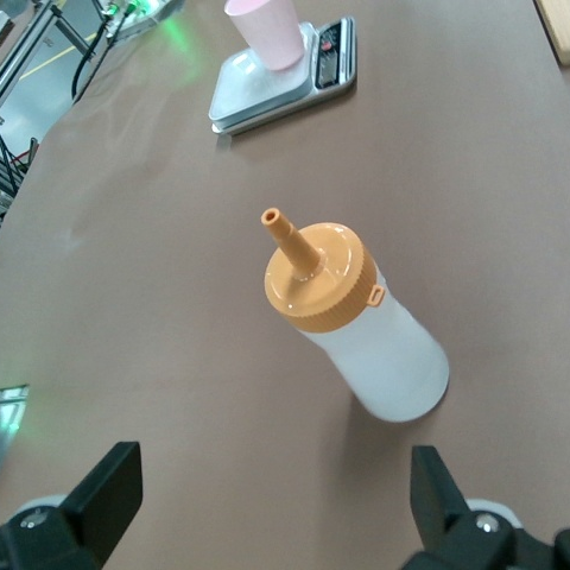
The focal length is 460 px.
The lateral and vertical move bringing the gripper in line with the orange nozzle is 0 in right and 3 in up.
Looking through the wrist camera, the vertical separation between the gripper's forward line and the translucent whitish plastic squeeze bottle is 2 in up.
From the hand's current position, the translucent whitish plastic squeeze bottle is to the right.
